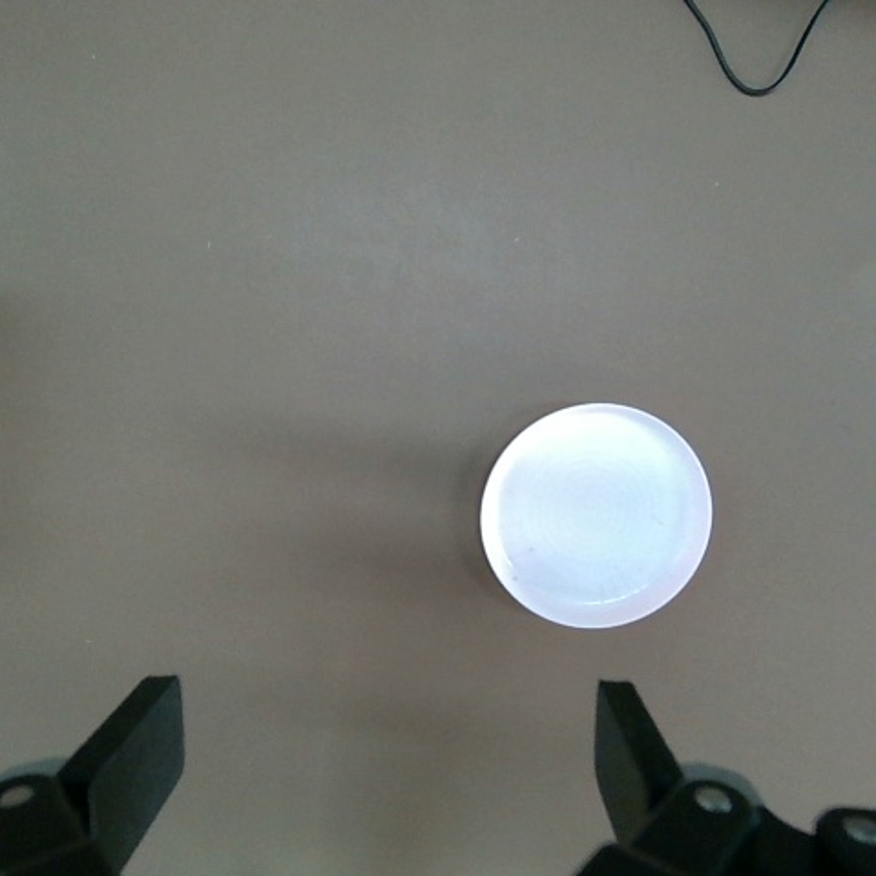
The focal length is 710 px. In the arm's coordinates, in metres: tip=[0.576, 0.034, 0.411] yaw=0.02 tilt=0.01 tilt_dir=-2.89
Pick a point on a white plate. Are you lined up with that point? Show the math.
White plate: at (597, 510)
Where the gripper would land: (431, 453)
Error right in the picture: about 0.135 m
Error up in the picture: about -0.048 m
Picture right, in the arm's axes = (cos(yaw), sin(yaw)) = (cos(0.02), sin(0.02)) = (1.000, 0.020)
Picture up, in the arm's axes = (-sin(yaw), cos(yaw)) = (-0.020, 1.000)
Move = error right * picture right + error up * picture up = 0.135 * (1.000, 0.020) + (-0.048) * (-0.020, 1.000) = (0.136, -0.045) m
Goal = tip + move = (0.576, 0.034) + (0.136, -0.045) = (0.712, -0.011) m
Length of the move = sqrt(0.136^2 + (-0.045)^2) = 0.143 m
Lined up (within 0.02 m)? 0.143 >= 0.02, so no
